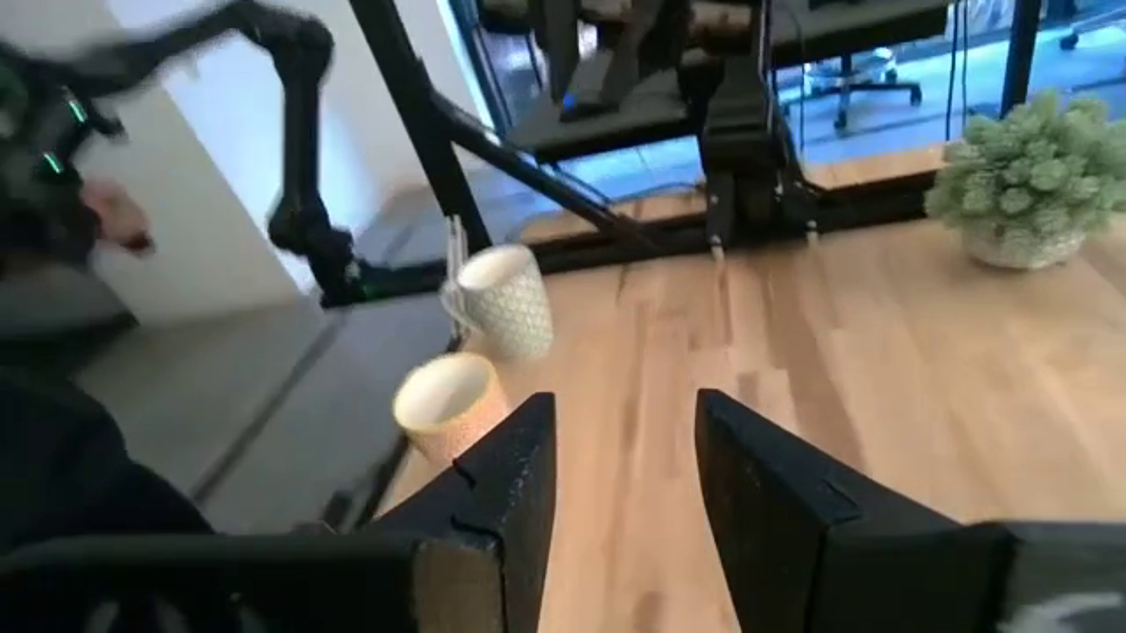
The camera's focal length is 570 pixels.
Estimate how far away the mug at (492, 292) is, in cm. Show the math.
Real size ≈ 12.0 cm
Edge pixels: (482, 251), (509, 358)
Size in pixels = sqrt((509 - 482)^2 + (358 - 251)^2) = 110 px
Depth = focal length * real size / size in pixels = 570 * 12.0 / 110 = 62.2 cm
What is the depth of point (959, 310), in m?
0.50
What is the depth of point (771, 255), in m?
0.65
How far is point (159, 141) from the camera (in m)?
2.72
